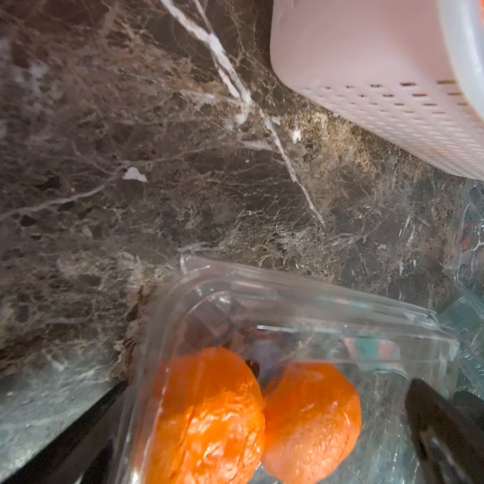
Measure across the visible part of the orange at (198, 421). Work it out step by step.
Actual size ≈ 4.3 cm
Endpoints: (158, 415), (263, 433)
Size in the image = √((263 - 158)² + (433 - 415)²) = 107 px
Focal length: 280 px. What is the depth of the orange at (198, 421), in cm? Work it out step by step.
Depth = focal length · actual size / size in the image = 280 · 4.3 / 107 = 11.3 cm
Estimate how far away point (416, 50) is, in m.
0.085
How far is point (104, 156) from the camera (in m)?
0.111
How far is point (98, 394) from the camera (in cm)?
11.7
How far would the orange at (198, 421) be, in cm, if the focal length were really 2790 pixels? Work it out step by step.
Depth = focal length · actual size / size in the image = 2790 · 4.3 / 107 = 112.1 cm
